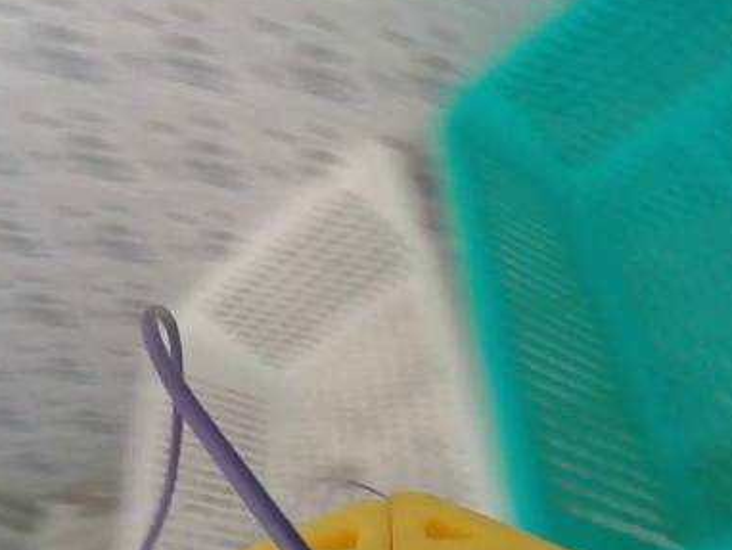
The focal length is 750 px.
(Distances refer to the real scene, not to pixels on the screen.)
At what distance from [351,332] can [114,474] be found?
0.347 metres

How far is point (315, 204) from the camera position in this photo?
1.851ft

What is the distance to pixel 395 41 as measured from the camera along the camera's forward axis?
1.681 feet

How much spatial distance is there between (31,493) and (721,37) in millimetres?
864

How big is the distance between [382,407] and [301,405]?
0.094 meters

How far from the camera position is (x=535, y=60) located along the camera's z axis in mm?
477

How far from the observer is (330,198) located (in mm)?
560

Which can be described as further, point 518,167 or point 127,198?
point 127,198

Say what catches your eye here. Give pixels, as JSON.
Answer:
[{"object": "single purple cable", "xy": [227, 458]}]

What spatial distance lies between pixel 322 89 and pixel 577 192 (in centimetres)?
19.5

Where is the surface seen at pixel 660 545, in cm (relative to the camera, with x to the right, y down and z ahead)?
(12.9, 11.9, 32.9)

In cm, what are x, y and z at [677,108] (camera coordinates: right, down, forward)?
(20.4, -10.9, 48.1)

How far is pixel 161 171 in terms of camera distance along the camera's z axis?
58.2 centimetres

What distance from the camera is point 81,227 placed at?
61.7 cm

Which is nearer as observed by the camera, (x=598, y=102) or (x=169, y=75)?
(x=598, y=102)

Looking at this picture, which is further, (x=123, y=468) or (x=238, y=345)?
(x=123, y=468)

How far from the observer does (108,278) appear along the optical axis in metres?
0.659

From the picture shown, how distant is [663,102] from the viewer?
0.484 m
